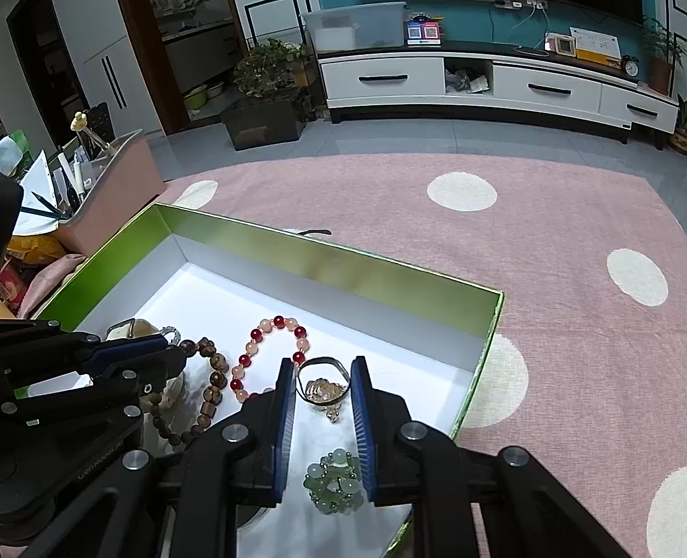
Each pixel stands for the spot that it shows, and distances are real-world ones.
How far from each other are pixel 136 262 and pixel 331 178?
22.4 cm

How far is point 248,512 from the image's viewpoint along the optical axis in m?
0.136

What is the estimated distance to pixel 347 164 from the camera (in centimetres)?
38.0

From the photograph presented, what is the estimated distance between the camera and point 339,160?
0.388 m

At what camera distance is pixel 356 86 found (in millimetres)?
1472

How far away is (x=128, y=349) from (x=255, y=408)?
0.338 feet

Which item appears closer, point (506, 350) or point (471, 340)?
point (471, 340)

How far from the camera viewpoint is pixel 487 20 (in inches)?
50.48

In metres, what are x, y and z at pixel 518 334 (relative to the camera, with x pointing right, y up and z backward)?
(0.116, -0.036, -0.200)

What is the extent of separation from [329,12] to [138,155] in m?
1.383

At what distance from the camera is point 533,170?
0.321 metres

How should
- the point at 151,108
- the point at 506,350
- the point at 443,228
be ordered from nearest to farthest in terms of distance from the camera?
the point at 506,350, the point at 443,228, the point at 151,108

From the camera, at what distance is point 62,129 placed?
2489 millimetres

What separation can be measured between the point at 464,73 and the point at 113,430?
1.814 meters

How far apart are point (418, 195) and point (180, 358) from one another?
25.9 cm

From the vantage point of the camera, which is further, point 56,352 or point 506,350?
point 506,350

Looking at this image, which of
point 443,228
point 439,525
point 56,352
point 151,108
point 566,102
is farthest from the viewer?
point 151,108

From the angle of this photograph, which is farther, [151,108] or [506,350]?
[151,108]

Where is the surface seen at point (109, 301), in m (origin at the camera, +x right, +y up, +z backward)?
(-0.197, -0.019, -0.237)

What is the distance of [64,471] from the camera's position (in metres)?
0.059

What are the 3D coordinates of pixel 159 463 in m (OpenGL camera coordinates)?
(-0.043, -0.044, -0.063)

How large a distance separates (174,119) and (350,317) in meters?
2.748

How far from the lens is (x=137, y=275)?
257mm
